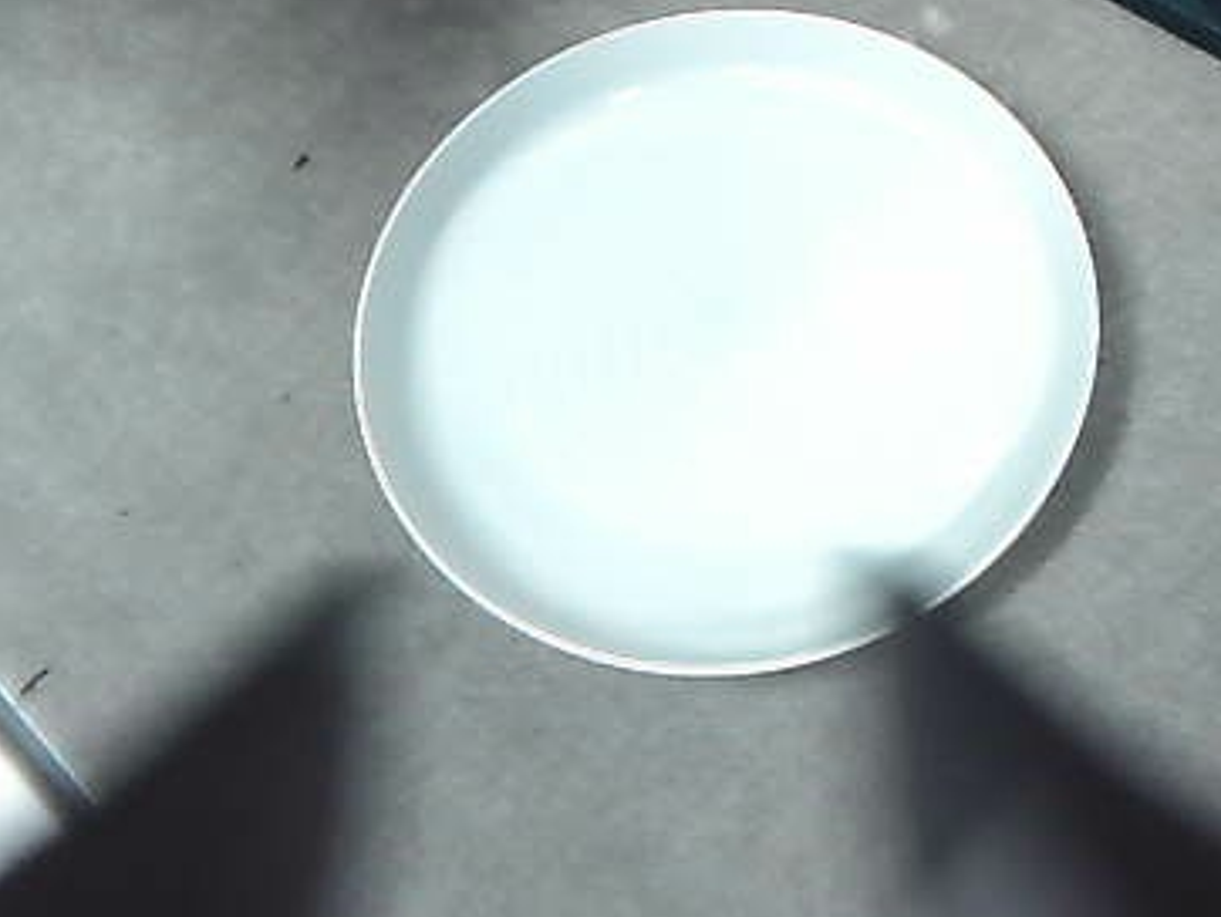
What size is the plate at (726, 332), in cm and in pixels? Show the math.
True span ≈ 18.5 cm
Edges: (352, 345), (1101, 345)
Apparent span = 1101 - 352 = 749 px
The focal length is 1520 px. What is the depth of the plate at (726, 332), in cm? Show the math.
Depth = focal length · true span / apparent span = 1520 · 18.5 / 749 = 37.5 cm
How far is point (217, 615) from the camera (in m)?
0.381
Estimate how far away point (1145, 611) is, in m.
0.342
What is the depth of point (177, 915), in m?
0.074
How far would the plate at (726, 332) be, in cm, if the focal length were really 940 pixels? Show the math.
Depth = focal length · true span / apparent span = 940 · 18.5 / 749 = 23.2 cm
